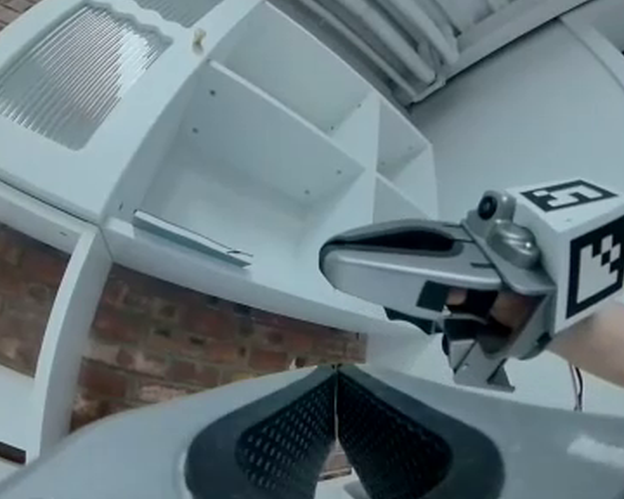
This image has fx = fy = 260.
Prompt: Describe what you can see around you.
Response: In front of you is an open white cabinet, mostly empty except for a thin flat item on its bottom shelf, with a ribbed glass door to the left. Exposed brick shows below it and on the left, and pipes run along the ceiling. Another gripper with black-and-white square markers reaches in from the right, and your own gripper's dark textured fingertips are at the bottom.

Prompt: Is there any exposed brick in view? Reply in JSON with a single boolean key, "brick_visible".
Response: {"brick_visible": true}

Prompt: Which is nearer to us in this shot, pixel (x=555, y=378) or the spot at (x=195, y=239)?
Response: The spot at (x=195, y=239), I think.

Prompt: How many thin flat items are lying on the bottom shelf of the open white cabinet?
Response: Just one.

